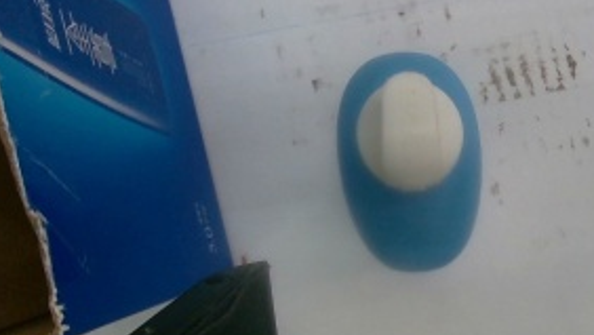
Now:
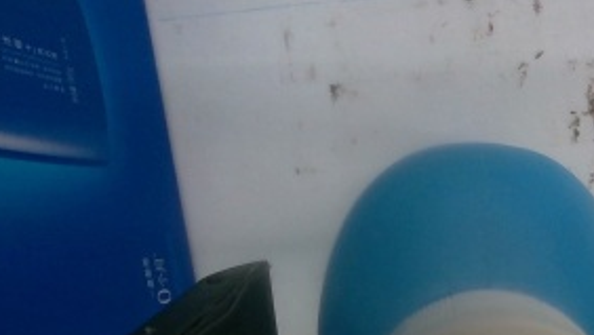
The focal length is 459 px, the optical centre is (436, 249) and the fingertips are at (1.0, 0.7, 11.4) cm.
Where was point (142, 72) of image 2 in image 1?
[181, 81]
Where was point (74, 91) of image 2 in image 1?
[151, 86]
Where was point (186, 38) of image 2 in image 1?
[208, 58]
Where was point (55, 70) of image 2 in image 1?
[142, 73]
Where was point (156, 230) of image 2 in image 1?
[199, 187]
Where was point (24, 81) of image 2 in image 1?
[129, 77]
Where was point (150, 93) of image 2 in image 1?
[187, 96]
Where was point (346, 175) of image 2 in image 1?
[329, 142]
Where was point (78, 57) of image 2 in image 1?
[152, 66]
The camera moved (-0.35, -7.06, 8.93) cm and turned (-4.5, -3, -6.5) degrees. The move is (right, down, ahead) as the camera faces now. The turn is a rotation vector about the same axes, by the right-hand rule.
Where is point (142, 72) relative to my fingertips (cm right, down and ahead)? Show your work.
Match in image 1: (181, 81)
Lens distortion: small
With the camera's turn undone = (181, 81) rotated by (4.5, 3, 6.5) degrees = (226, 17)
Disparity in x = 226 − 142 = 84 px
Pixels from centre = 226 − 436 = -210 px
Depth = (focal length × move right − pixels from centre × move ahead) ÷ disparity = (459 × (-0.35) − (-210) × 8.93) ÷ 84 = (-160.65 − (-1875.3)) ÷ 84 = 1714.65 ÷ 84 = 20.4 cm
Right of the camera ≈ -13.2 cm
Down from the camera ≈ -8.0 cm
From the fingertips = (right, down, depth) − fingertips = (-13.2, -8.0, 20.4) − (1.0, 0.7, 11.4) = (-14.2, -8.7, 9.0) cm
Is that point where the fingertips would close? no
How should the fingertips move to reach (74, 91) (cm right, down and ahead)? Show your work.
Match in image 1: (151, 86)
Lens distortion: small
With the camera's turn undone = (151, 86) rotated by (4.5, 3, 6.5) degrees = (196, 19)
Disparity in x = 196 − 74 = 122 px
Pixels from centre = 196 − 436 = -240 px
Depth = (focal length × move right − pixels from centre × move ahead) ÷ disparity = (459 × (-0.35) − (-240) × 8.93) ÷ 122 = (-160.65 − (-2143.2)) ÷ 122 = 1982.55 ÷ 122 = 16.3 cm
Right of the camera = (x − centre x) × depth ÷ focal length = (74 − 436) × 16.3 ÷ 459 = -12.9 cm
Down from the camera = (y − centre y) × depth ÷ focal length = (91 − 249) × 16.3 ÷ 459 = -5.6 cm
From the fingertips = (right, down, depth) − fingertips = (-12.9, -5.6, 16.3) − (1.0, 0.7, 11.4) = (-13.9, -6.3, 4.9) cm
Is that point where the fingertips would close? no
